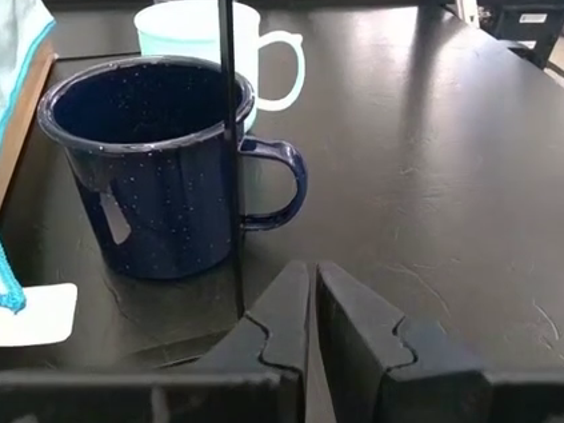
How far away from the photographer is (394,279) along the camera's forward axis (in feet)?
0.80

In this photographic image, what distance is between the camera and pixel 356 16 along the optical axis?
602 mm

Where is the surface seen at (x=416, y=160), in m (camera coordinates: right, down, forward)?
(0.104, -0.039, 0.336)

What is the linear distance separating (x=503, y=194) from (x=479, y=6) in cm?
53.3

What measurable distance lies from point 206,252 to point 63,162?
0.16 meters

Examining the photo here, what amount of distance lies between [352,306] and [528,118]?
0.39m

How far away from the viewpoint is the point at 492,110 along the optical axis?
15.92 inches

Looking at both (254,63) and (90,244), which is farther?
(254,63)

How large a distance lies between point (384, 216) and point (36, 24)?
12.48 inches

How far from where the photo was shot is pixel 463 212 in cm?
29.1

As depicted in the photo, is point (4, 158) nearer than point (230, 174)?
No

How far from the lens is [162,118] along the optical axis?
26.1 cm

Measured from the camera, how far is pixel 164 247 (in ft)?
0.71

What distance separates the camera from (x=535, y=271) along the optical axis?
0.834 feet

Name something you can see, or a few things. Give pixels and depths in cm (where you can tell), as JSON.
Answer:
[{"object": "navy mug", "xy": [164, 164], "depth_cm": 18.5}, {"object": "white tag", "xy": [19, 319]}]

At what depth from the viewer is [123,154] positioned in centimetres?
17.8

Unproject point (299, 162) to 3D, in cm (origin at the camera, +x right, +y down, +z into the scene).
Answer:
(0.9, -2.6, 22.5)

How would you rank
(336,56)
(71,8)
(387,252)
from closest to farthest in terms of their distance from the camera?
(387,252) < (336,56) < (71,8)
